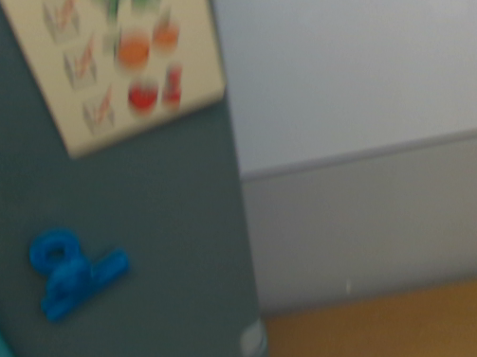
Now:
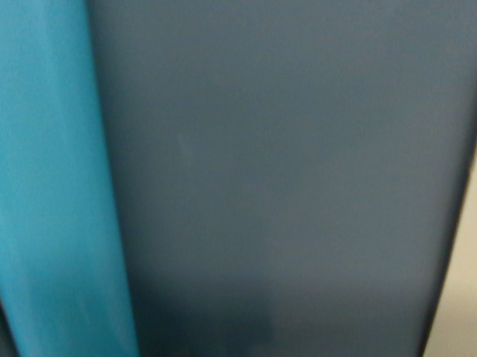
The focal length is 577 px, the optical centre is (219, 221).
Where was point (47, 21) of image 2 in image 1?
out of view
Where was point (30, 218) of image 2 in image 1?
out of view
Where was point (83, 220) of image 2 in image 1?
out of view
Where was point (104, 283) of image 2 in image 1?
out of view
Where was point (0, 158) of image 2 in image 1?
out of view
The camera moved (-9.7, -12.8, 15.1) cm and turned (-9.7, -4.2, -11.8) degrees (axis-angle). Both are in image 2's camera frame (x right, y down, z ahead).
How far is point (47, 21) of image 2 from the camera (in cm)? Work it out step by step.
In image 1: out of view, so can't triangulate
Depth by eye: about 9.9 cm
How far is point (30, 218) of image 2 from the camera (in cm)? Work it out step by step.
In image 1: out of view, so can't triangulate
Depth by eye: about 11.3 cm
